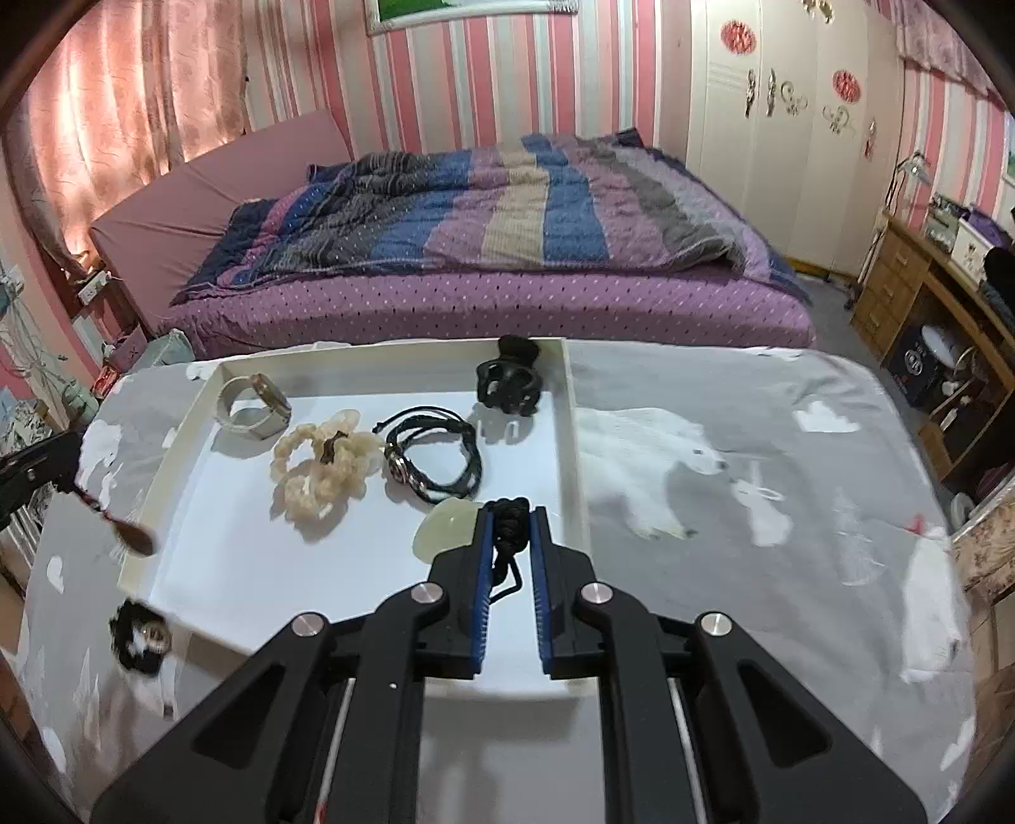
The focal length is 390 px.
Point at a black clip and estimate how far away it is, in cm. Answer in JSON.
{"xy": [508, 381], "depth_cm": 26.7}
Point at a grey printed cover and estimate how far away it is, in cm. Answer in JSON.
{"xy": [730, 508], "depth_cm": 22.3}
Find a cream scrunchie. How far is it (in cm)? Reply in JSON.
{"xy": [324, 473], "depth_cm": 24.3}
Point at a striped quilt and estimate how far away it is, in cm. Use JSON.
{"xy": [508, 216], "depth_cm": 107.1}
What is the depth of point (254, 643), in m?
0.176
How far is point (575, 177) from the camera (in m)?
1.335
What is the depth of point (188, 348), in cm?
102.9
